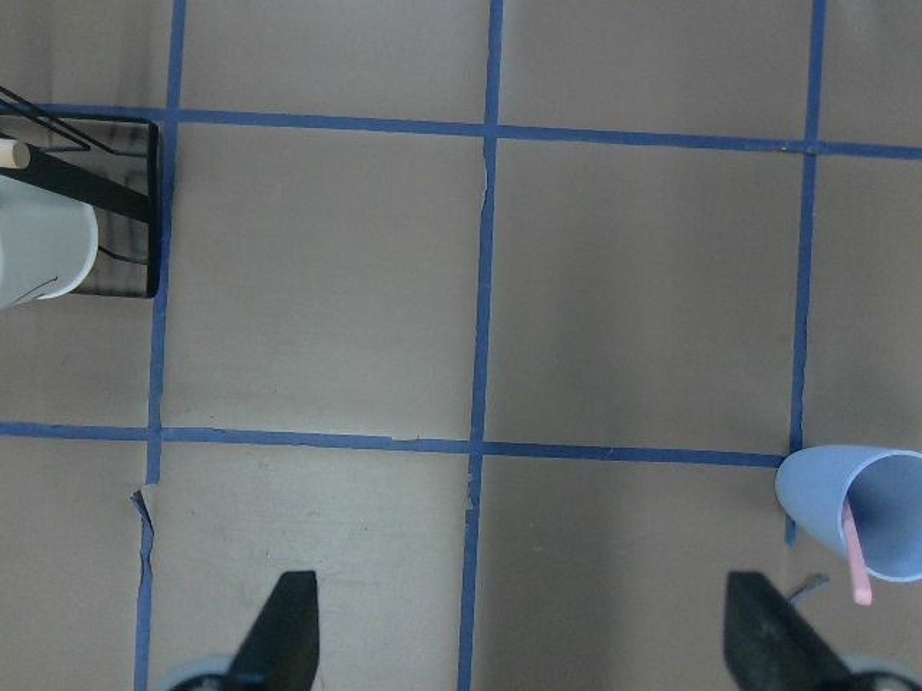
How close are the fingertips to the cup at (879, 478), distance-wise?
A: 22.3 centimetres
B: 40.8 centimetres
B
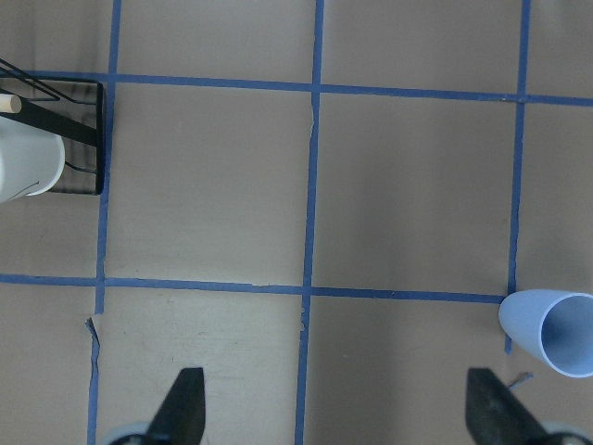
How close are the fingertips to the cup at (548, 334), distance-wise?
A: 137.1 centimetres
B: 43.0 centimetres
C: 76.8 centimetres
D: 244.6 centimetres
B
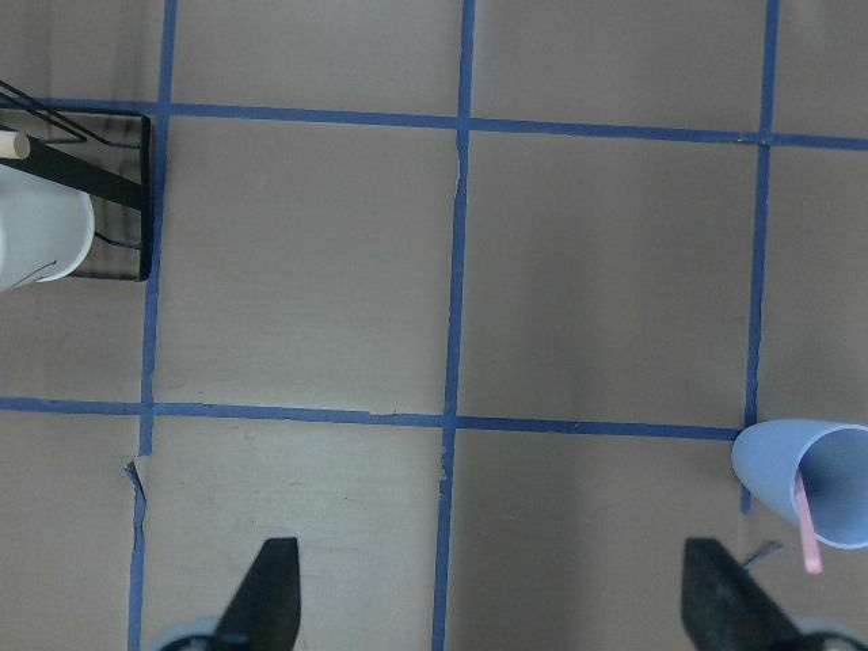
How close are the fingertips to the cup at (776, 448), distance-wise?
A: 15.5 centimetres
B: 54.6 centimetres
C: 23.6 centimetres
D: 35.9 centimetres
D
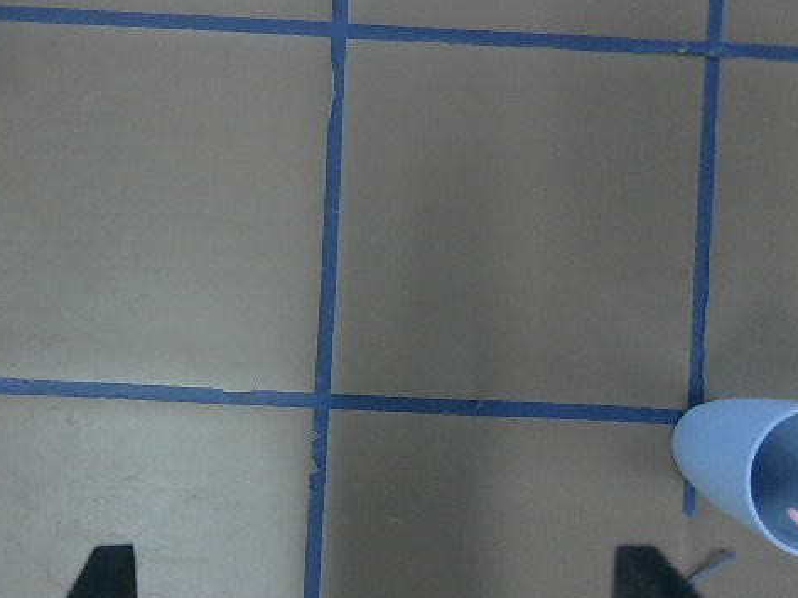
How close are the fingertips to the cup at (721, 445), distance-wise?
A: 50.2 centimetres
B: 70.6 centimetres
C: 99.3 centimetres
D: 35.7 centimetres
D
